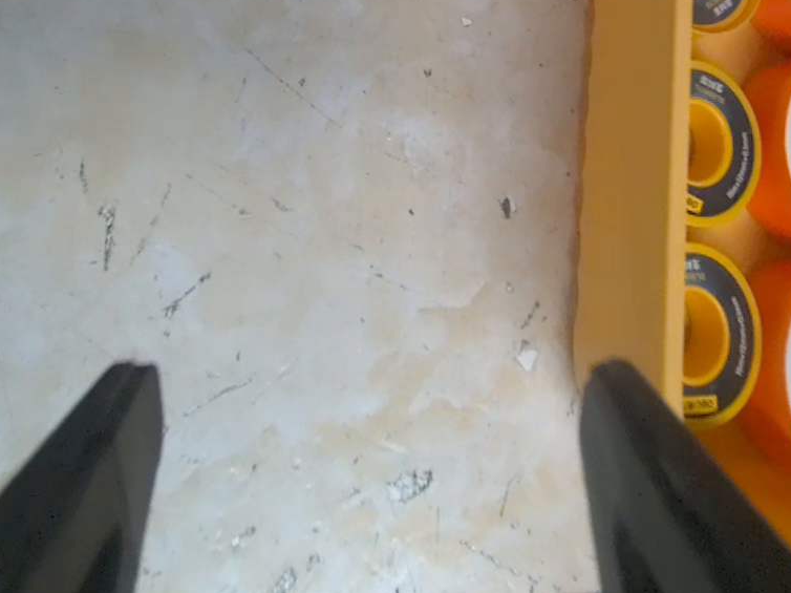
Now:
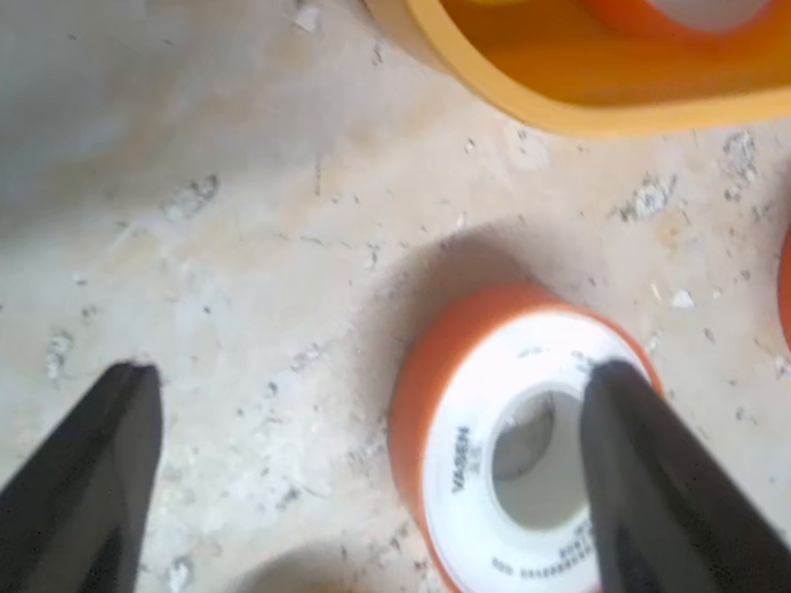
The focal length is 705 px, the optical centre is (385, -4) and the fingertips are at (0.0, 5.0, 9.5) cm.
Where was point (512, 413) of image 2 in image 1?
out of view
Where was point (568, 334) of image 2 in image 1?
out of view
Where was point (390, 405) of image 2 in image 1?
out of view
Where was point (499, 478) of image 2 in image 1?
out of view
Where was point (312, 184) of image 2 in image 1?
[499, 505]
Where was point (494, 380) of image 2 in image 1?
out of view
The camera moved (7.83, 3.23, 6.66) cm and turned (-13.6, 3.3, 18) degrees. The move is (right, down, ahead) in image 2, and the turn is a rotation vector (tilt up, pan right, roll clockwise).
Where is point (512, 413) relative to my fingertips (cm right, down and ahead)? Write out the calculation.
Same point in image 1: out of view, so can't triangulate
Estimated depth ≈ 17.5 cm
Right of the camera ≈ 3.2 cm
Down from the camera ≈ 9.7 cm
Offset = (right, down, depth) - fingertips = (3.2, 9.7, 17.5) - (0.0, 5.0, 9.5) = (3.2, 4.7, 8.0) cm
Between the fingers? no
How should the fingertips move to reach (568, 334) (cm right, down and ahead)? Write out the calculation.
Same point in image 1: out of view, so can't triangulate
Estimated depth ≈ 17.8 cm
Right of the camera ≈ 4.6 cm
Down from the camera ≈ 8.0 cm
Offset = (right, down, depth) - fingertips = (4.6, 8.0, 17.8) - (0.0, 5.0, 9.5) = (4.6, 3.0, 8.3) cm
Between the fingers? no
